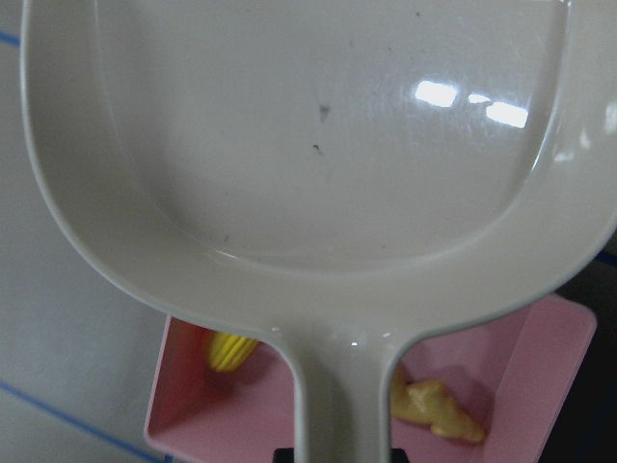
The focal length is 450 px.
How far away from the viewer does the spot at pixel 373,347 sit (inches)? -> Depth: 5.5 in.
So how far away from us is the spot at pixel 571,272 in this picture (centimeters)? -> The depth is 13.6 cm.
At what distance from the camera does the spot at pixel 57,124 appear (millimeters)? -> It's about 179 mm away.
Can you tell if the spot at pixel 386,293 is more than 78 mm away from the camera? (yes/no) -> yes
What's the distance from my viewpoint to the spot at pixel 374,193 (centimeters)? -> I'd say 18.6 cm.
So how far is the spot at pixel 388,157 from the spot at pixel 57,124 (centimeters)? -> Around 13.4 cm.
